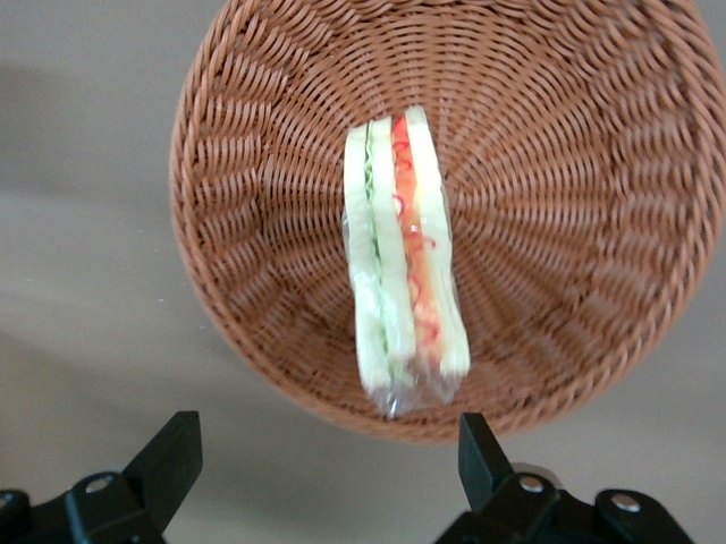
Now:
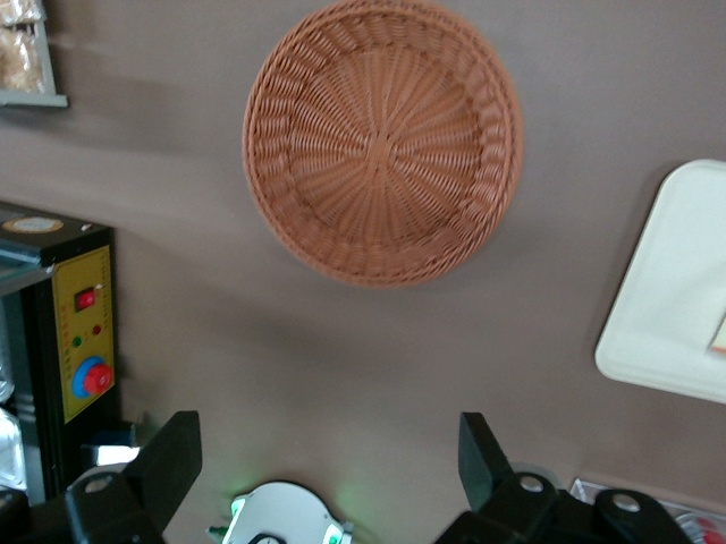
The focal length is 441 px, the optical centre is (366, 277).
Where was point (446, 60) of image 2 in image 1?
[564, 34]
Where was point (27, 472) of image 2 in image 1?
out of view
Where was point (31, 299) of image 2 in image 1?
out of view
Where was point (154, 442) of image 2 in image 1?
on the gripper
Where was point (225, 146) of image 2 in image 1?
[145, 184]
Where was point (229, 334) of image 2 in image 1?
hidden
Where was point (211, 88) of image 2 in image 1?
[118, 80]
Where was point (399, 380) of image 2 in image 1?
out of view
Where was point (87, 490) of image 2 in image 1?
on the gripper
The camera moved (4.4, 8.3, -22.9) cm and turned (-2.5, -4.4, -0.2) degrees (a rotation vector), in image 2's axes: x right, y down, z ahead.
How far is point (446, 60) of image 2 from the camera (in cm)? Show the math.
Match in image 1: (564, 34)
Lens distortion: small
Corrected for the turn = (564, 34) rotated by (2.5, 4.4, 0.2) degrees = (613, -1)
Parallax in x = 613 - 446 = 167 px
Pixels from centre = 613 - 366 = 247 px
Depth = (focal length × move right - pixels from centre × move ahead) / parallax = (441 × 4.4 - 247 × (-22.9)) / 167 = (1940.4 - (-5656.3)) / 167 = 7596.7 / 167 = 45.5 cm
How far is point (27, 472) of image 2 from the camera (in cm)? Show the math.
Match in image 1: out of view, so can't triangulate
Estimated depth ≈ 61.3 cm
